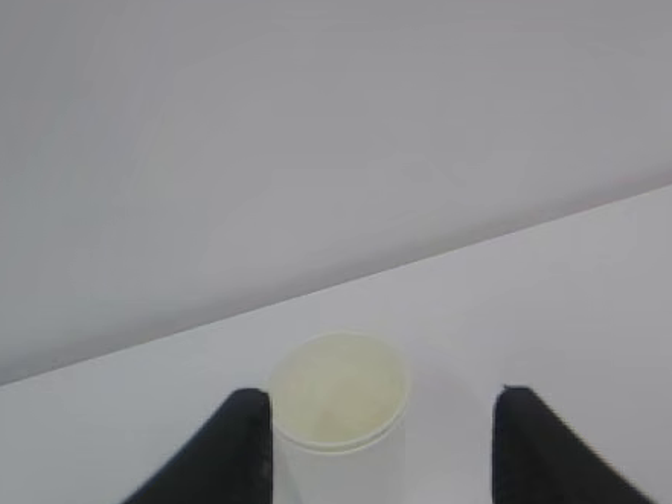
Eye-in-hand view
What is the depth value of the cup seen at <339, 454> (inches)? Roughly is fine. Reply in plain English. -> Somewhere near 13 inches.
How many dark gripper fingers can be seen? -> Two dark gripper fingers can be seen.
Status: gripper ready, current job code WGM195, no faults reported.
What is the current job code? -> WGM195
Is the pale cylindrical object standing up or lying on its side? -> Standing upright
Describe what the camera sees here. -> A pale, cup-like cylinder with a light yellowish round top sits on a plain white surface. Behind it is a plain grey wall or panel, meeting the surface along a slanted line. Dark gripper fingers reach in from the bottom of the view, on either side of the cylinder.
